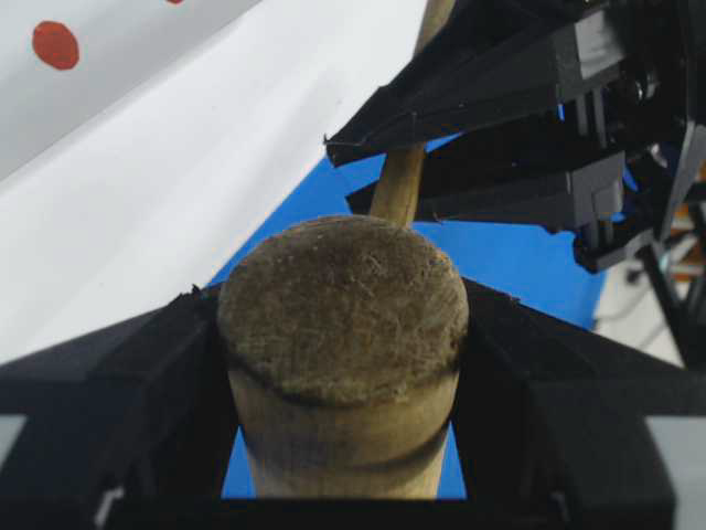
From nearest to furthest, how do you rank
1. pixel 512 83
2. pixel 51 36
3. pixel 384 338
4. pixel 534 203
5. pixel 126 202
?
pixel 384 338
pixel 512 83
pixel 534 203
pixel 51 36
pixel 126 202

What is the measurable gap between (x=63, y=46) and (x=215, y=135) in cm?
8.8

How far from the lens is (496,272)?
1.731 feet

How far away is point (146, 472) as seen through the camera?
3.69 inches

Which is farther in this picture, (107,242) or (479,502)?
(107,242)

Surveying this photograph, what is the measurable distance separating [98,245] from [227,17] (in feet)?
0.397

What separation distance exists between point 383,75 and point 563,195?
255mm

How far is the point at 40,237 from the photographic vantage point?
0.876 feet

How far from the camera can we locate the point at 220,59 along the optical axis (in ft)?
1.118

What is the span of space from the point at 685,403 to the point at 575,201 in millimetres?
125

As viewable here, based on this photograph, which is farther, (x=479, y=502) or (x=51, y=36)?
(x=51, y=36)

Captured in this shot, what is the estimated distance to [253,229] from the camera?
0.348 m

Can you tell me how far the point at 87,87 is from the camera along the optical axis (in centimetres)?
26.7

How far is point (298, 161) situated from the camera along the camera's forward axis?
376 mm

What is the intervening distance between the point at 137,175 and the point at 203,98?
0.055 metres

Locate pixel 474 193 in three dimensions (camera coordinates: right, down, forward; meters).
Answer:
(0.039, -0.020, 0.207)

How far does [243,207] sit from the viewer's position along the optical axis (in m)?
0.344

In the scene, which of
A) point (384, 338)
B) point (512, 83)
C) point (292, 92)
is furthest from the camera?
point (292, 92)

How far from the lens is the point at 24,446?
0.295 ft

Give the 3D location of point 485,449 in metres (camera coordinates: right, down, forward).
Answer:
(0.024, 0.032, 0.118)

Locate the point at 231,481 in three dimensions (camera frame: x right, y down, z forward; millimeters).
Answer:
(-51, 102, 326)
